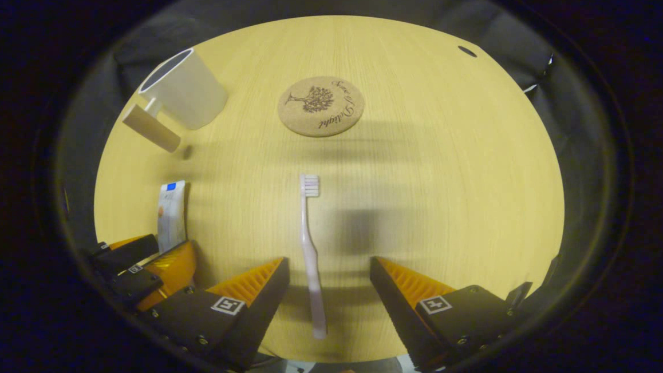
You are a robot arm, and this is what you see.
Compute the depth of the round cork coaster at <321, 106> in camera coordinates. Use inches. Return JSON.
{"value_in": 8}

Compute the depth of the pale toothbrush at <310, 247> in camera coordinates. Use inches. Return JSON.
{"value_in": 6}

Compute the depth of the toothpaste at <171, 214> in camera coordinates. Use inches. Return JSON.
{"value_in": 6}

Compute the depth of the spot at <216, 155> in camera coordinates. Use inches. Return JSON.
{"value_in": 7}

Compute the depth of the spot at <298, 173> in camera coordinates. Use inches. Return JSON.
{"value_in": 7}

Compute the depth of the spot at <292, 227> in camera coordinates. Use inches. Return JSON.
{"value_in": 7}

